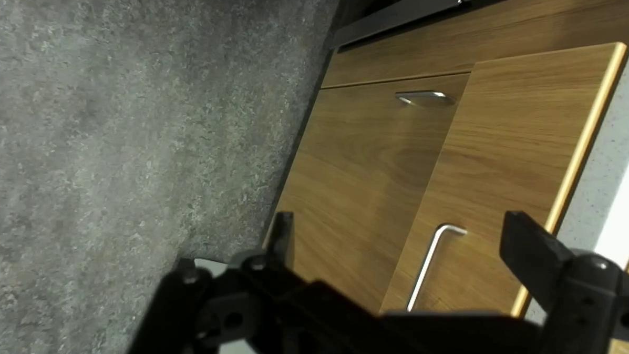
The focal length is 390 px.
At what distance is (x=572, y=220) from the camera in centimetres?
27.7

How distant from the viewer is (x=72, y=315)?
0.99 meters

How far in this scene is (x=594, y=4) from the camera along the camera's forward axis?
1.091 feet

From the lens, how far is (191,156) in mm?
1007

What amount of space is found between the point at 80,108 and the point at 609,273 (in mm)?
1027

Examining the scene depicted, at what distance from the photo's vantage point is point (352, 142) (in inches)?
27.58

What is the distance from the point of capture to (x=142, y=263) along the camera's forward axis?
1.03 m

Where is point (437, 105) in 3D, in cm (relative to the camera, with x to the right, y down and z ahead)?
(15.8, -9.1, 48.8)

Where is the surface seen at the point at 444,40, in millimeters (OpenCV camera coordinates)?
(178, -186, 522)

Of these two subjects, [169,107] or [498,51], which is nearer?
[498,51]

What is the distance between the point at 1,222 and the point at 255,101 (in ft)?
2.12

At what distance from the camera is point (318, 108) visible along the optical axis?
932 millimetres

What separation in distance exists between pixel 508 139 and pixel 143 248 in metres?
0.95

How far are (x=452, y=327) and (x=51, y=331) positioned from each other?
117.4 centimetres

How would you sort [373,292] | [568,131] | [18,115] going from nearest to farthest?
[568,131]
[373,292]
[18,115]

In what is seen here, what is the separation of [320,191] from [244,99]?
39.7 centimetres

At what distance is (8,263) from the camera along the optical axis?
0.91m

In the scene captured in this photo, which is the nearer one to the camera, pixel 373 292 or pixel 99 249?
pixel 373 292

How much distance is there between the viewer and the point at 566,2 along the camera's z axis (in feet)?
1.18

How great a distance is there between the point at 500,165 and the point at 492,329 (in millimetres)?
282

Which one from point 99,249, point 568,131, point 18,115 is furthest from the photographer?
point 99,249

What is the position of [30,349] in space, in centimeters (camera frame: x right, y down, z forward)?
(-69.9, 42.5, 96.8)

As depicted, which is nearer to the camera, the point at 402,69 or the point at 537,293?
the point at 537,293
